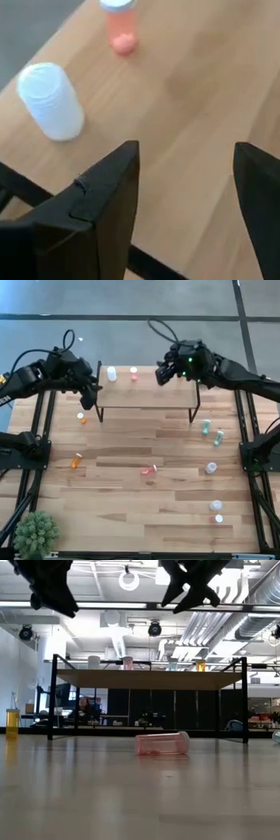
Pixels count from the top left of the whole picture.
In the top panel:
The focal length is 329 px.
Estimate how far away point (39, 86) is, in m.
0.208
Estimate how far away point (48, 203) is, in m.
0.065
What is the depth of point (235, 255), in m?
0.343
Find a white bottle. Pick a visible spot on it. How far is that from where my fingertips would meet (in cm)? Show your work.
Where the fingertips would meet: pixel (193, 158), depth ≈ 11.0 cm
White bottle: pixel (48, 100), depth ≈ 20.4 cm
Ahead = object depth − fingertip depth = 20.4 − 11.0 = 9.4 cm
Right of the fingertips ≈ -8.1 cm
Down from the fingertips ≈ -1.9 cm
Total distance = √(ahead² + right² + down²) = √(9.4² + (-8.1)² + (-1.9)²) = 12.6 cm
